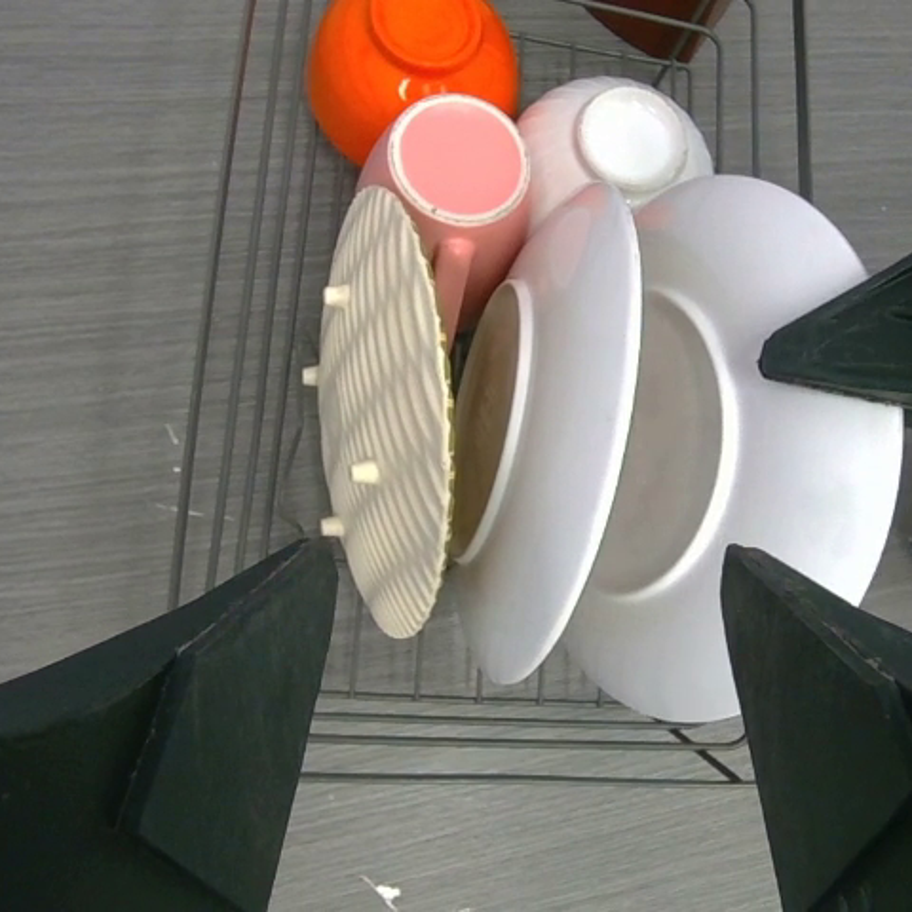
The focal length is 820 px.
Lining my fingers up with the orange bowl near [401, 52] takes a sideways move of 6.0 cm to the left.
Along where the gripper points, the separation between its tips and the dish rack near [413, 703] is 8.7 cm.
The fingertips would draw level with the orange bowl after a forward move of 30.5 cm.
The approach-axis offset between the TCP and the large white plate near [548, 380] is 10.3 cm.
The separation between the fingertips and the pink mug measures 22.4 cm.
